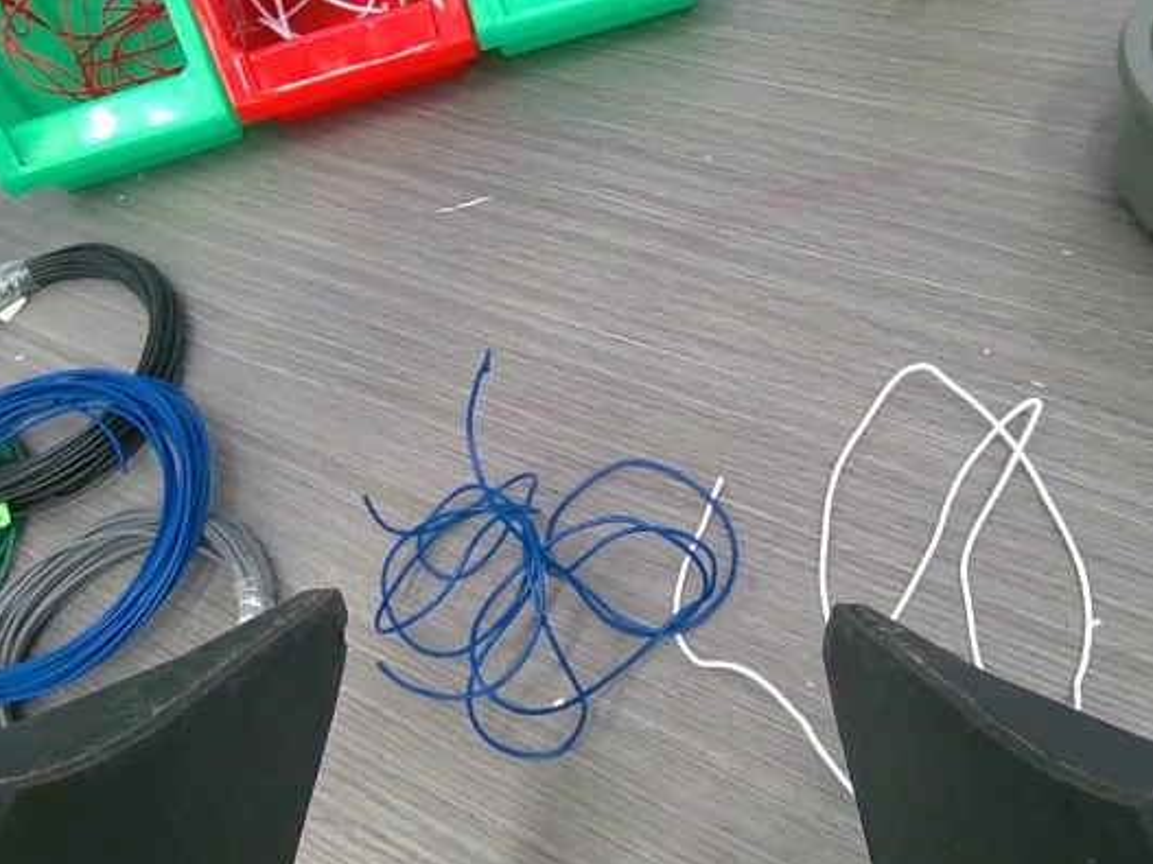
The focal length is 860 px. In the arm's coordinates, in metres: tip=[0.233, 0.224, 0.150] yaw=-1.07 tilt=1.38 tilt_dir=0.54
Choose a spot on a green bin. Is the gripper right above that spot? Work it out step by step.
Green bin: pixel (40, 138)
Where the gripper would land: (665, 787)
Gap right in the image ~ -0.282 m
Gap up in the image ~ 0.295 m
Image right, in the arm's axes = (cos(yaw), sin(yaw)) = (cos(-1.07), sin(-1.07)) = (0.480, -0.877)
Image up, in the arm's axes = (-sin(yaw), cos(yaw)) = (0.877, 0.480)
Move = gap right * image right + gap up * image up = -0.282 * (0.480, -0.877) + 0.295 * (0.877, 0.480) = (0.123, 0.389) m
New position = tip + move = (0.233, 0.224) + (0.123, 0.389) = (0.356, 0.613) m
Length of the move = sqrt(0.123**2 + 0.389**2) = 0.408 m
Lined up (within 0.02 m)? 0.408 >= 0.02, so no
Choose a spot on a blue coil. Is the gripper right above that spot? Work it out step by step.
Blue coil: pixel (497, 512)
Where the gripper would land: (665, 787)
Gap right in the image ~ -0.056 m
Gap up in the image ~ 0.096 m
Image right, in the arm's axes = (cos(yaw), sin(yaw)) = (cos(-1.07), sin(-1.07)) = (0.480, -0.877)
Image up, in the arm's axes = (-sin(yaw), cos(yaw)) = (0.877, 0.480)
Move = gap right * image right + gap up * image up = -0.056 * (0.480, -0.877) + 0.096 * (0.877, 0.480) = (0.057, 0.095) m
New position = tip + move = (0.233, 0.224) + (0.057, 0.095) = (0.290, 0.319) m
Length of the move = sqrt(0.057**2 + 0.095**2) = 0.111 m
Lined up (within 0.02 m)? 0.111 >= 0.02, so no
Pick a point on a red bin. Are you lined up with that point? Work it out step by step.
Red bin: pixel (294, 57)
Where the gripper would land: (665, 787)
Gap right in the image ~ -0.158 m
Gap up in the image ~ 0.324 m
Image right, in the arm's axes = (cos(yaw), sin(yaw)) = (cos(-1.07), sin(-1.07)) = (0.480, -0.877)
Image up, in the arm's axes = (-sin(yaw), cos(yaw)) = (0.877, 0.480)
Move = gap right * image right + gap up * image up = -0.158 * (0.480, -0.877) + 0.324 * (0.877, 0.480) = (0.208, 0.294) m
New position = tip + move = (0.233, 0.224) + (0.208, 0.294) = (0.441, 0.518) m
Length of the move = sqrt(0.208**2 + 0.294**2) = 0.360 m
Lined up (within 0.02 m)? 0.360 >= 0.02, so no
